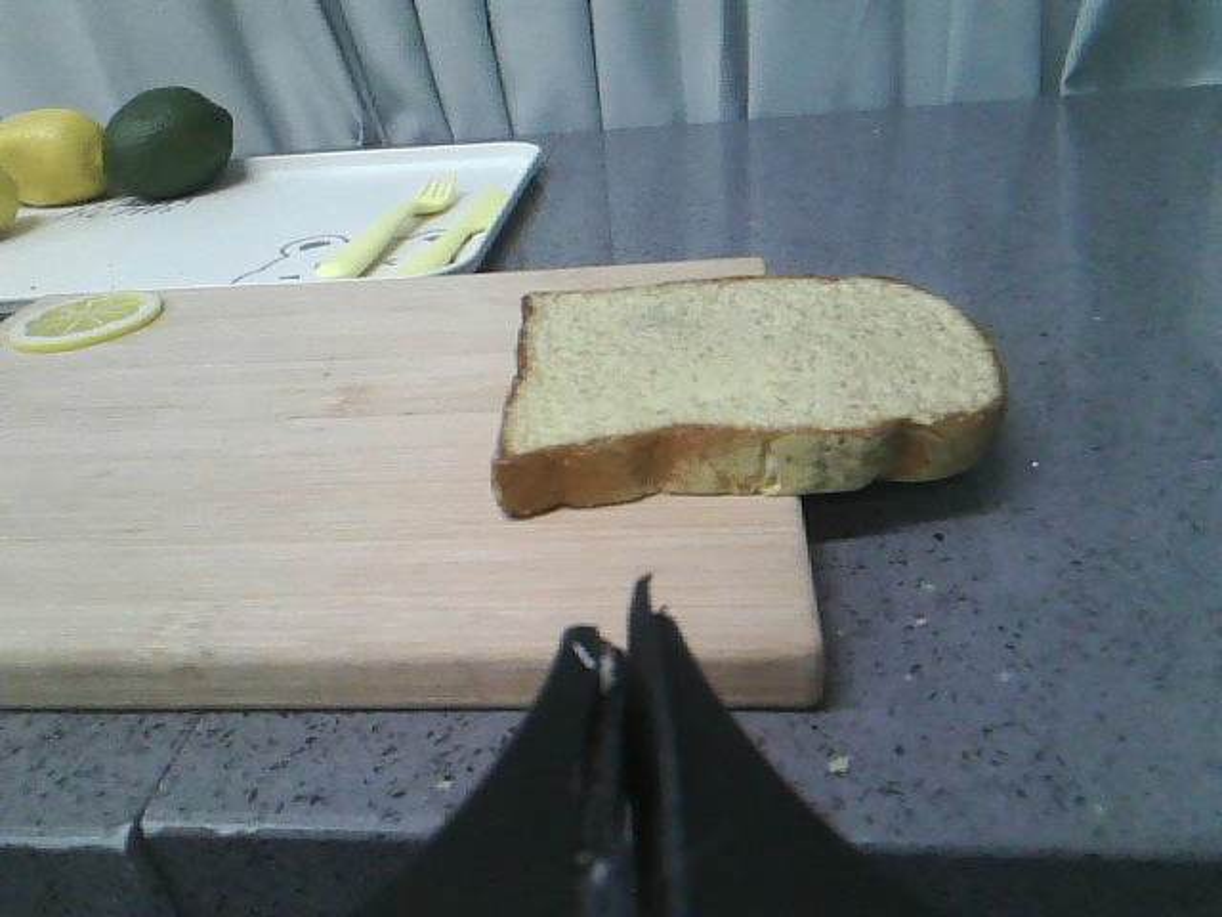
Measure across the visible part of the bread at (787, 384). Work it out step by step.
True size ≈ 14.1 cm
Endpoints: (504, 407), (999, 367)
Size in the image = √((999 − 504)² + (407 − 367)²) = 497 px
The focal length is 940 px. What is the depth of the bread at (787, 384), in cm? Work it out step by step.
Depth = focal length × true size / size in the image = 940 × 14.1 / 497 = 26.7 cm
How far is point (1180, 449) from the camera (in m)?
0.28
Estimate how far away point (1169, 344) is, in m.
0.34
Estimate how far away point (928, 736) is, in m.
0.19
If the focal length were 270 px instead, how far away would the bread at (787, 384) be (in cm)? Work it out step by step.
Depth = focal length × true size / size in the image = 270 × 14.1 / 497 = 7.7 cm
